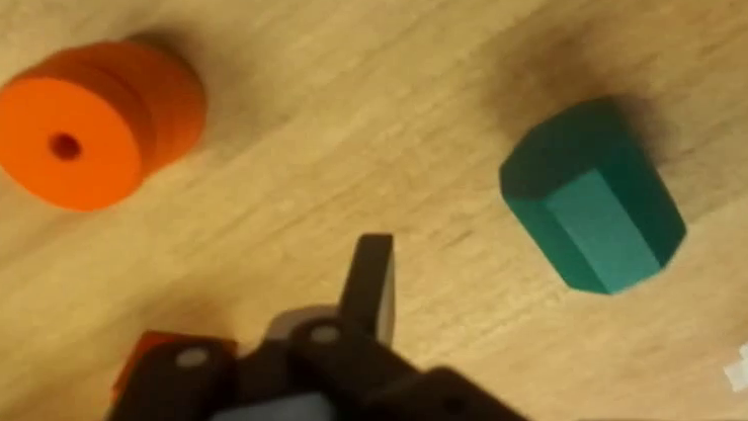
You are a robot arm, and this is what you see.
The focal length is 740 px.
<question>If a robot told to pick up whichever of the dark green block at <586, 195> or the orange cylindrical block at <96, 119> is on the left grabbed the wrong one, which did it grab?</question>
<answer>The dark green block.</answer>
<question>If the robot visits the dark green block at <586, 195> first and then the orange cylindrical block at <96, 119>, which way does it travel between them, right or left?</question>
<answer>Left.</answer>
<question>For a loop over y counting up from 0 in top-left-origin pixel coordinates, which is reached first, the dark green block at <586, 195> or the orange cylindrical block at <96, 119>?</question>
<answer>The orange cylindrical block.</answer>
